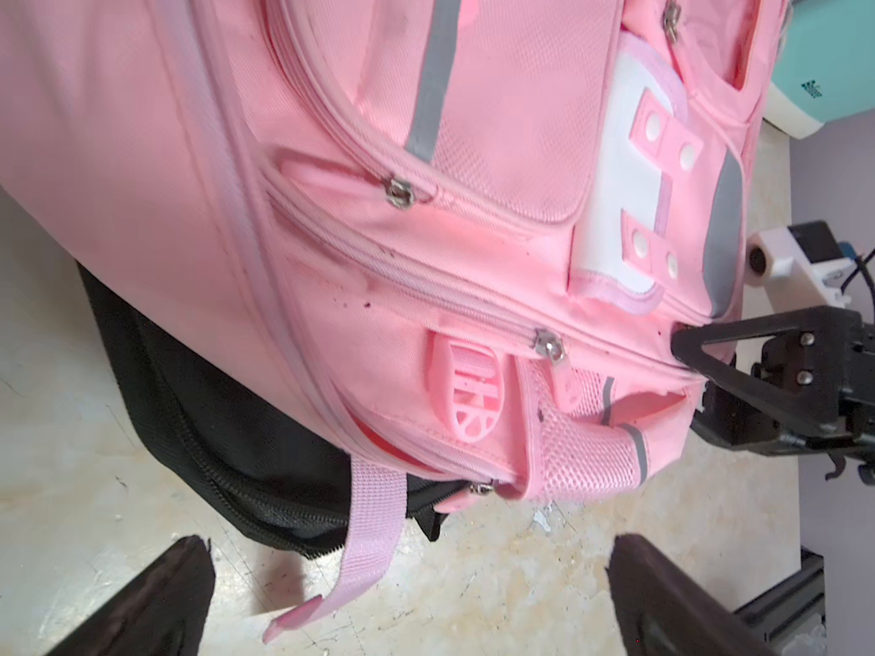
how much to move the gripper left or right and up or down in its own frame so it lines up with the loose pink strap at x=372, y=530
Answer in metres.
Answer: Left 0.011 metres, then down 0.044 metres.
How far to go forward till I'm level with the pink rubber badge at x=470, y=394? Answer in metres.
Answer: Approx. 0.065 metres.
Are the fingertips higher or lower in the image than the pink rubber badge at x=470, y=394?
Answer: Lower.
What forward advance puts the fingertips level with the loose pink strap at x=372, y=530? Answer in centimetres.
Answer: Approx. 4.5 centimetres.
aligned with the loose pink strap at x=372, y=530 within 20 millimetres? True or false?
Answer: False.
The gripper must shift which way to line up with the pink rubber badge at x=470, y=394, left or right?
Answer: Right.
